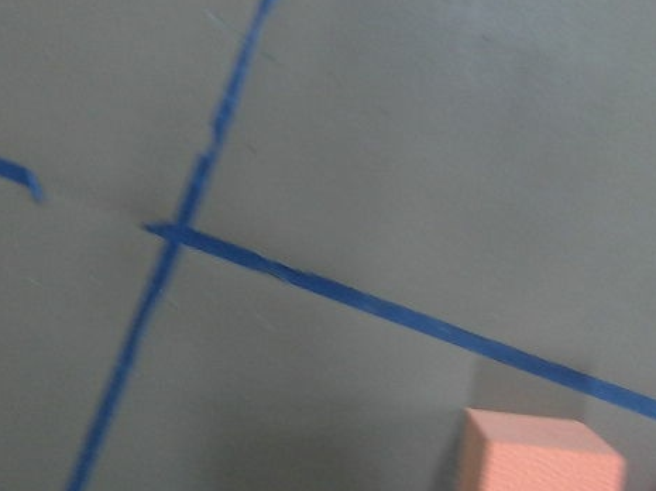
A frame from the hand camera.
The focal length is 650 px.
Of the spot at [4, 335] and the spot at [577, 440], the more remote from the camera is the spot at [4, 335].
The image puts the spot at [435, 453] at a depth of 34.7 cm.
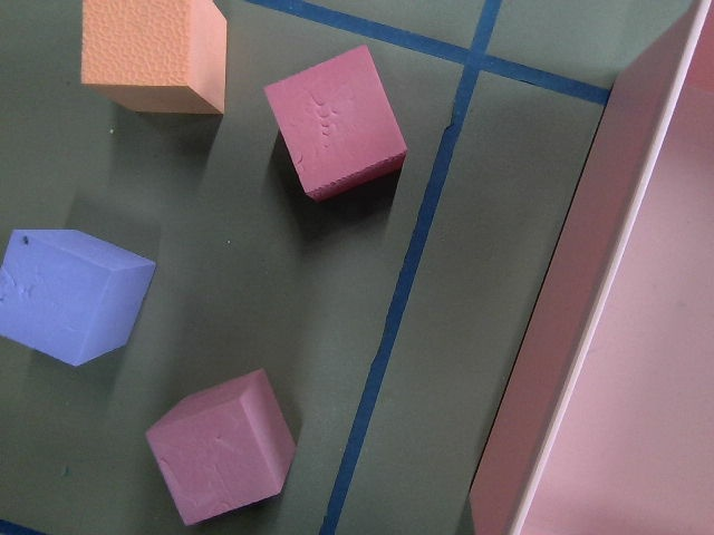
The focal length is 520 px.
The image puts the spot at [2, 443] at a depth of 35.6 cm.
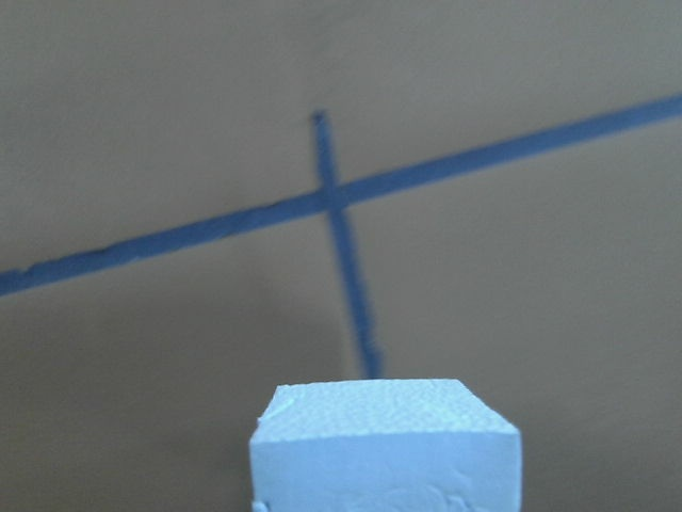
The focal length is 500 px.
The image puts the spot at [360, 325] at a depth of 21.7 cm.
